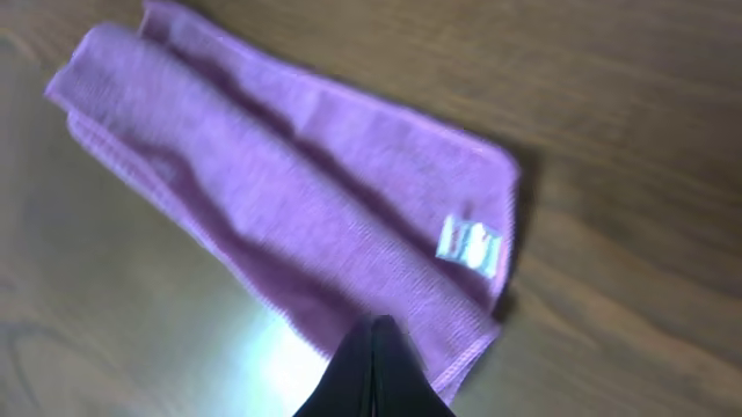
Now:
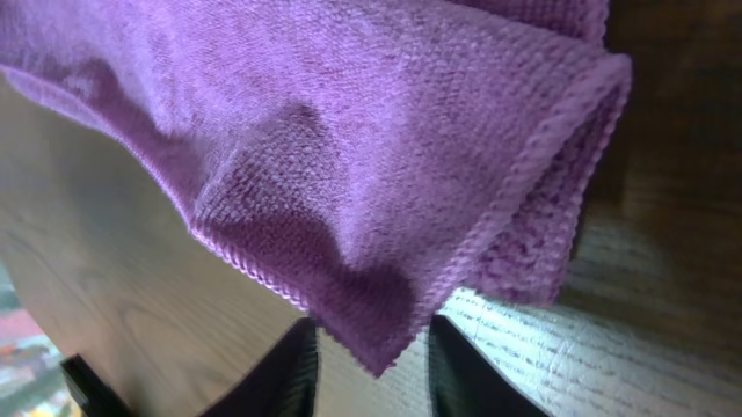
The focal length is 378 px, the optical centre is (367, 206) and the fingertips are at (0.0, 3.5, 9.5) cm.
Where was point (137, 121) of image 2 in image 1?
[208, 216]
